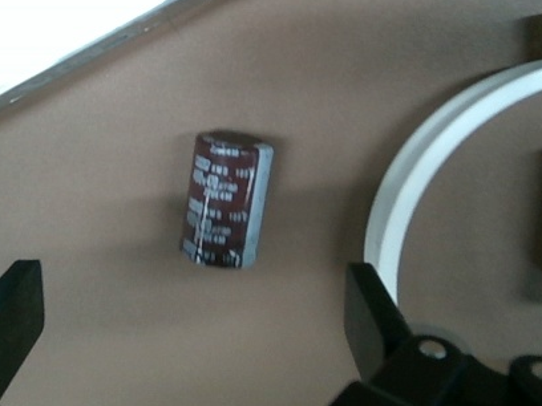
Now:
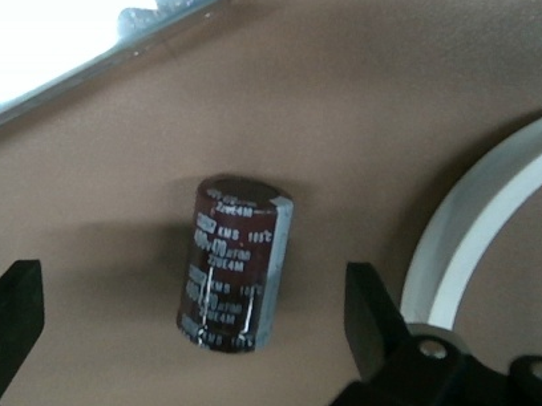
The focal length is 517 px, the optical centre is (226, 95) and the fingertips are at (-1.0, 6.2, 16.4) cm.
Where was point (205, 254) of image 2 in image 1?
[202, 188]
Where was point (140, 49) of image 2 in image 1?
[149, 25]
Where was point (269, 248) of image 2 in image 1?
[252, 183]
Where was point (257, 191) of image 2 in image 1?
[243, 139]
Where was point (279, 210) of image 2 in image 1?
[261, 152]
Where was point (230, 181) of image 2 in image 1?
[223, 133]
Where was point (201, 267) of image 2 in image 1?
[198, 198]
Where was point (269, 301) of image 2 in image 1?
[253, 227]
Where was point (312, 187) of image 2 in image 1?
[291, 140]
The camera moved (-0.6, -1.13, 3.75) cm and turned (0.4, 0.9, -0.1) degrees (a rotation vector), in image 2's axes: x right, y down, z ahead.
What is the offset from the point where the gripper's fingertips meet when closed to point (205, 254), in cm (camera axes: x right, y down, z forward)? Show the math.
Same point in image 1: (202, 188)
Lens distortion: small
Without the rotation = (202, 188) rotated by (-0.4, -0.9, 0.1) degrees = (194, 192)
Parallax in y = 192 - 254 = -62 px
Pixels from centre = 192 - 95 = 97 px
Depth = (focal length * move down - pixels from centre * move ahead) / parallax = (517 * (-1.13) - 97 * 3.75) / (-62) = (-584.21 - 363.75) / (-62) = -947.96 / (-62) = 15.3 cm
Right of the camera = (x - centre x) * depth / focal length = (205 - 226) * 15.3 / 517 = -0.6 cm
Down from the camera = (y - centre y) * depth / focal length = (254 - 95) * 15.3 / 517 = 4.7 cm
Offset = (right, down, depth) - fingertips = (-0.6, 4.7, 15.3) - (-1.0, 6.2, 16.4) = (0.4, -1.5, -1.1) cm
Would closing now pinch that exact spot? maybe
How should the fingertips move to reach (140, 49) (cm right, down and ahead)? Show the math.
Same point in image 1: (149, 25)
Lens distortion: small
Without the rotation = (149, 25) rotated by (-0.4, -0.9, 0.1) degrees = (141, 28)
Parallax in y = 28 - 49 = -21 px
Pixels from centre = 28 - 95 = -67 px
Depth = (focal length * move down - pixels from centre * move ahead) / parallax = (517 * (-1.13) - (-67) * 3.75) / (-21) = (-584.21 - (-251.25)) / (-21) = -332.96 / (-21) = 15.9 cm
Right of the camera = (x - centre x) * depth / focal length = (140 - 226) * 15.9 / 517 = -2.6 cm
Down from the camera = (y - centre y) * depth / focal length = (49 - 95) * 15.9 / 517 = -1.4 cm
Offset = (right, down, depth) - fingertips = (-2.6, -1.4, 15.9) - (-1.0, 6.2, 16.4) = (-1.6, -7.6, -0.5) cm
Would closing now pinch that exact spot? no
